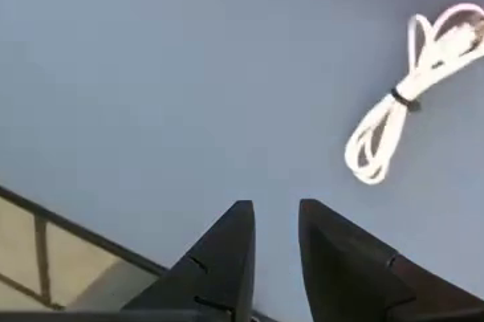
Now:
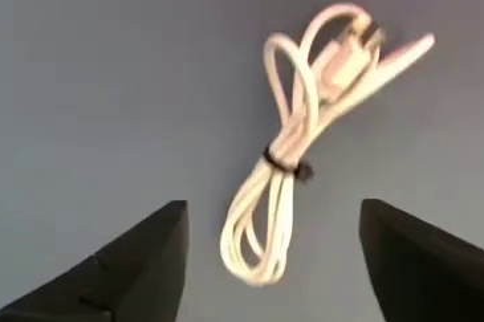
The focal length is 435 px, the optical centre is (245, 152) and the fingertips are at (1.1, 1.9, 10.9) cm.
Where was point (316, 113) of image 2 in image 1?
[434, 69]
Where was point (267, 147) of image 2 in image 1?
[395, 85]
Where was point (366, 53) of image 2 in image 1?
[476, 37]
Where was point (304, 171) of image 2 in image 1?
[415, 106]
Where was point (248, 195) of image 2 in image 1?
[375, 114]
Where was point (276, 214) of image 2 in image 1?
[388, 132]
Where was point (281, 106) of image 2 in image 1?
[411, 60]
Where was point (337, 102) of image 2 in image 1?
[450, 64]
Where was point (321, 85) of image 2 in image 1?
[441, 52]
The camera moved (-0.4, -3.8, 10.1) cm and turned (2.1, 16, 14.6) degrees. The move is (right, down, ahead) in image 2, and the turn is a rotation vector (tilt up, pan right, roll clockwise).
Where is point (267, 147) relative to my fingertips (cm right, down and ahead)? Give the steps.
Match in image 1: (395, 85)
Lens distortion: small
Without the rotation = (395, 85) rotated by (-2.1, -16, -14.6) degrees = (251, 85)
Disparity in y = 85 - 147 = -62 px
Pixels from centre = 85 - 152 = -67 px
Depth = (focal length * move down - pixels from centre * move ahead) / disparity = (435 * (-3.8) - (-67) * 10.1) / (-62) = (-1653 - (-676.7)) / (-62) = -976.3 / (-62) = 15.7 cm
Right of the camera = (x - centre x) * depth / focal length = (267 - 245) * 15.7 / 435 = 0.8 cm
Down from the camera = (y - centre y) * depth / focal length = (147 - 152) * 15.7 / 435 = -0.2 cm
From the fingertips = (right, down, depth) - fingertips = (0.8, -0.2, 15.7) - (1.1, 1.9, 10.9) = (-0.3, -2.1, 4.8) cm
Between the fingers? no
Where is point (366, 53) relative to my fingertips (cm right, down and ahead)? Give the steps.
Match in image 1: (476, 37)
Lens distortion: small
Without the rotation = (476, 37) rotated by (-2.1, -16, -14.6) degrees = (307, 29)
Disparity in x = 307 - 366 = -59 px
Pixels from centre = 307 - 245 = 62 px
Depth = (focal length * move right - pixels from centre * move ahead) / disparity = (435 * (-0.4) - 62 * 10.1) / (-59) = (-174 - 626.2) / (-59) = -800.2 / (-59) = 13.6 cm
Right of the camera = (x - centre x) * depth / focal length = (366 - 245) * 13.6 / 435 = 3.8 cm
Down from the camera = (y - centre y) * depth / focal length = (53 - 152) * 13.6 / 435 = -3.1 cm
From the fingertips = (right, down, depth) - fingertips = (3.8, -3.1, 13.6) - (1.1, 1.9, 10.9) = (2.7, -5.0, 2.7) cm
Between the fingers? no
